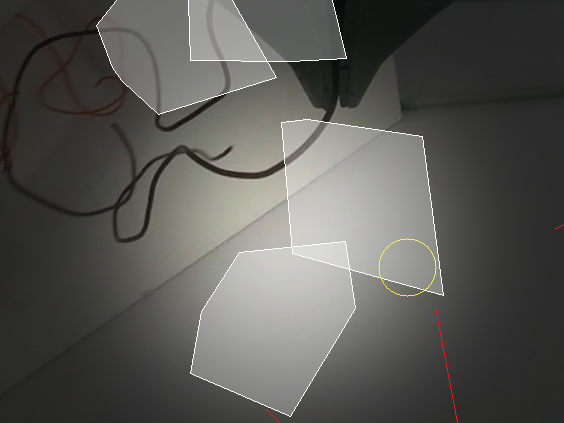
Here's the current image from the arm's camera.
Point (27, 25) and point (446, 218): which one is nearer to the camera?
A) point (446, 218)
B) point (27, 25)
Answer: B)
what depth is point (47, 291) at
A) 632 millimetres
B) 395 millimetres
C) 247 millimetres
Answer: B)
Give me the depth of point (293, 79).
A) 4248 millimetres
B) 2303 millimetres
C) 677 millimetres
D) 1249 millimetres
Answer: C)
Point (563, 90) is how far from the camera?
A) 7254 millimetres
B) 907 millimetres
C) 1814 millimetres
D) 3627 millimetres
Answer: B)
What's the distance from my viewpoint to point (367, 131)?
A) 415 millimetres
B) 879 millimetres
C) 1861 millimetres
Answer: B)
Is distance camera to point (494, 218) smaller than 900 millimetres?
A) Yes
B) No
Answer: A)
